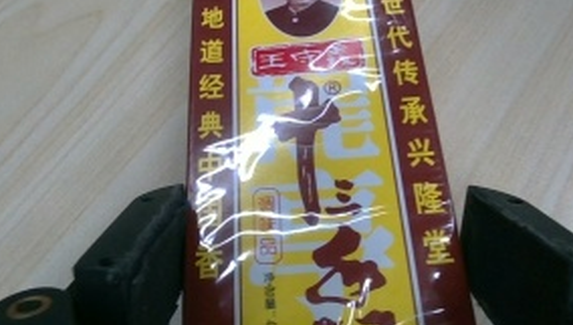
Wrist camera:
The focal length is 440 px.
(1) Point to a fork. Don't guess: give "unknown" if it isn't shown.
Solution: unknown
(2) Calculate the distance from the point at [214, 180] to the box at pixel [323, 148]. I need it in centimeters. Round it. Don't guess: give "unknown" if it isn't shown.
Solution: 3 cm
